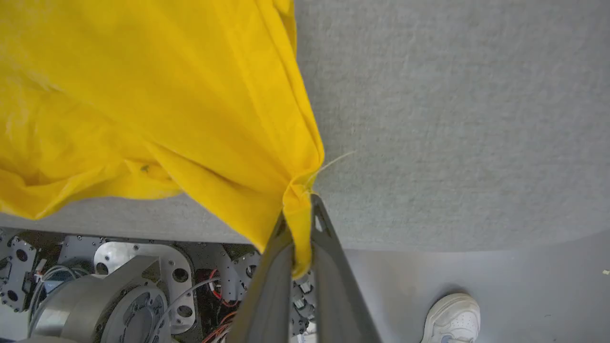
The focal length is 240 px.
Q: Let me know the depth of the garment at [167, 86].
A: The depth is 4.0 inches.
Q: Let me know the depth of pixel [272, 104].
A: The depth is 3.8 inches.
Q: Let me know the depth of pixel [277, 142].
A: The depth is 4.1 inches.
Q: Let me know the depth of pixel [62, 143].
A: The depth is 4.5 inches.
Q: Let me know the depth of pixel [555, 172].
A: The depth is 4.9 inches.
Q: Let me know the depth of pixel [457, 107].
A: The depth is 4.5 inches.
